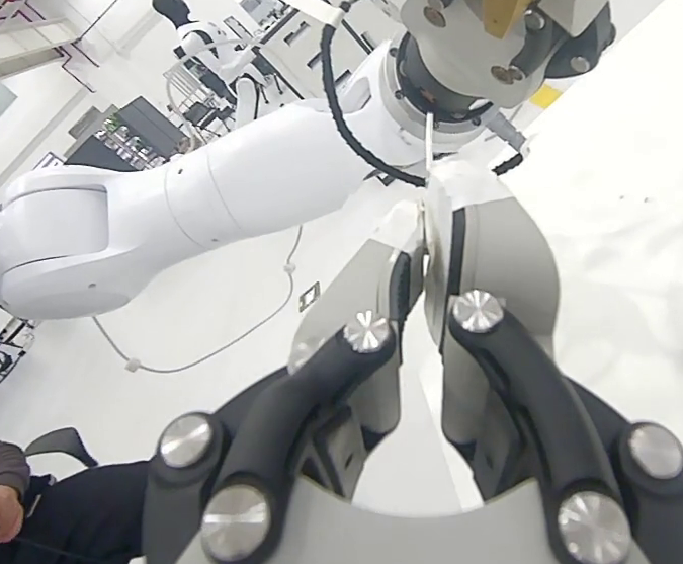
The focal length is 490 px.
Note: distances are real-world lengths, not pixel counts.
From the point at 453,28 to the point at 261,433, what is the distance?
0.577 feet

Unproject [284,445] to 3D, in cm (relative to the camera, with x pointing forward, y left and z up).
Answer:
(7.7, 0.7, -2.3)

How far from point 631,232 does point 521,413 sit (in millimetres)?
353

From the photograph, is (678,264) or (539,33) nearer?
(539,33)

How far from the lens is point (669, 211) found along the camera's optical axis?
0.34 meters

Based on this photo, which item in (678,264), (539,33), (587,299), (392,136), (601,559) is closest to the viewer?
(601,559)

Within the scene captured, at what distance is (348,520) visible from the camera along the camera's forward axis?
0.07m

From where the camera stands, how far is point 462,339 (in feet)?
0.28

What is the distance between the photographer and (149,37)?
5.50 m

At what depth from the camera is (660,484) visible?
0.06 m

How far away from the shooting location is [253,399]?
87 mm

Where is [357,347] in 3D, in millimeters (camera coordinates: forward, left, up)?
(85, -4, -11)

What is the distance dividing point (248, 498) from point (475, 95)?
0.668ft

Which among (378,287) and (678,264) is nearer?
(378,287)

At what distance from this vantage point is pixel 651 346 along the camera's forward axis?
30.3 cm

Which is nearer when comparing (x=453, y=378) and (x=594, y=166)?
(x=453, y=378)

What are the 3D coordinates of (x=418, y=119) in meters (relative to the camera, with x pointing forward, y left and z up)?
(0.258, -0.045, 0.089)

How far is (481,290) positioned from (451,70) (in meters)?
0.15

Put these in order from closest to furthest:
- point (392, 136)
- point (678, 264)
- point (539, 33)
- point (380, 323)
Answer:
point (380, 323), point (539, 33), point (392, 136), point (678, 264)

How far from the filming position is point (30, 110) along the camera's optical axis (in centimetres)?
554.5

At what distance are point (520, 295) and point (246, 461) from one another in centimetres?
5.7

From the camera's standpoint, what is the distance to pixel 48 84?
5495mm

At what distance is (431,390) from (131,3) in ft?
20.91
